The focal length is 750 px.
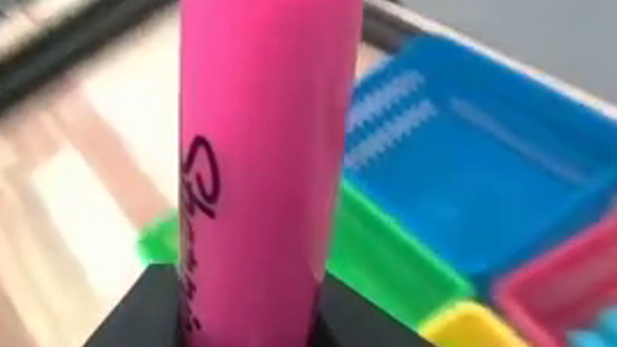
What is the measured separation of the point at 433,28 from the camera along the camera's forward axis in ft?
1.83

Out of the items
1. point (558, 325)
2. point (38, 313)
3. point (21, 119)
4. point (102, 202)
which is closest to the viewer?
point (558, 325)

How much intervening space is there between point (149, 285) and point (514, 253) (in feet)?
0.93

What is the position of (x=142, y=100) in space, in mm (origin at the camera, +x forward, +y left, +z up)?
(615, 140, 61)

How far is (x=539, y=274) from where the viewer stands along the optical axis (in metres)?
0.35

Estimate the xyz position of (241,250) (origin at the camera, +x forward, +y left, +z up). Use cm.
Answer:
(7.5, 0.7, -0.8)

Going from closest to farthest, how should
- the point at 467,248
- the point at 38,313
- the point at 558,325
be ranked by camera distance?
the point at 558,325 → the point at 467,248 → the point at 38,313

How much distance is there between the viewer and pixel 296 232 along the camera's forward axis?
7.6 cm

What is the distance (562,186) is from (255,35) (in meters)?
0.41

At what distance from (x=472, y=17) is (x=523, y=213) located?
1769 mm

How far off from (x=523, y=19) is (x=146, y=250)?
181.8 cm

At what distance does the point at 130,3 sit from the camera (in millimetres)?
707

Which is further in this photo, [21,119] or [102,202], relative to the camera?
[21,119]

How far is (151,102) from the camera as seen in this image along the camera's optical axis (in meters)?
0.61

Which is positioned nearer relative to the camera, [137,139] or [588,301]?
[588,301]

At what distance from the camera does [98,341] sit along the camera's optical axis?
0.253 ft

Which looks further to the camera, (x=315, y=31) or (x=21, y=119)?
(x=21, y=119)

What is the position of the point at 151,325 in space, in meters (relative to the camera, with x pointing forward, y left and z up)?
(0.083, 0.018, -0.017)

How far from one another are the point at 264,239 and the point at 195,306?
13mm

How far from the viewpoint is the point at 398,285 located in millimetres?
412

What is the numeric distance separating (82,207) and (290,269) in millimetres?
489

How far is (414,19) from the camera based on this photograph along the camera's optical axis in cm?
58.0

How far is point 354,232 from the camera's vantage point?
430 mm
